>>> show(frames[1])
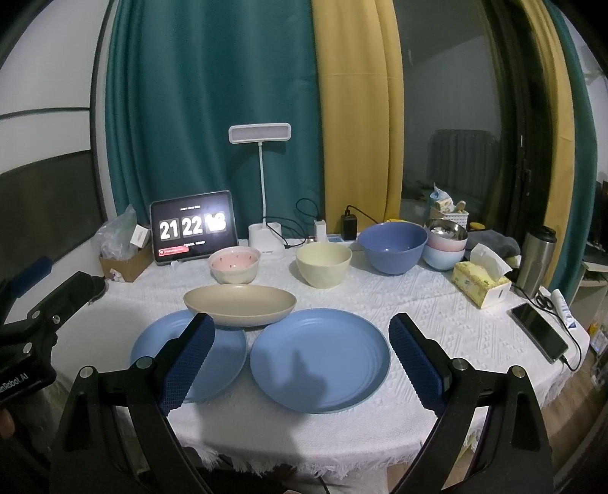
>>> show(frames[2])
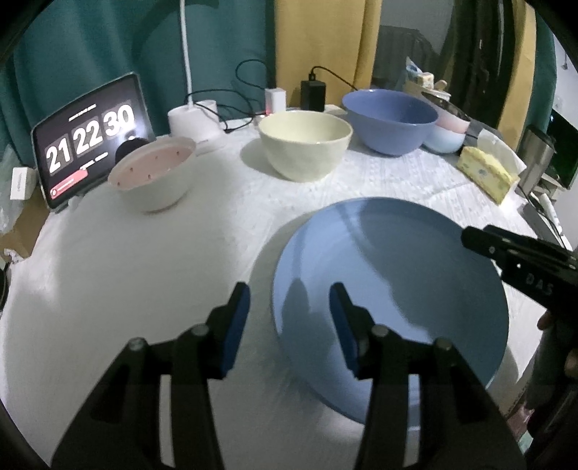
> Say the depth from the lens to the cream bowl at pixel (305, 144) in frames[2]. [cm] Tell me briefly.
Maybe 21.6 cm.
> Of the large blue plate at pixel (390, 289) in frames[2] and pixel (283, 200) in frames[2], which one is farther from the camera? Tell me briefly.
Pixel (283, 200) in frames[2] is the more distant one.
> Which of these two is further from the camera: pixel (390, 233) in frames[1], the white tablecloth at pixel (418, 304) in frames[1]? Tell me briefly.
That's pixel (390, 233) in frames[1].
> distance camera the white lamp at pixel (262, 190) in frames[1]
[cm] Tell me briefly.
Roughly 60.6 cm from the viewpoint.
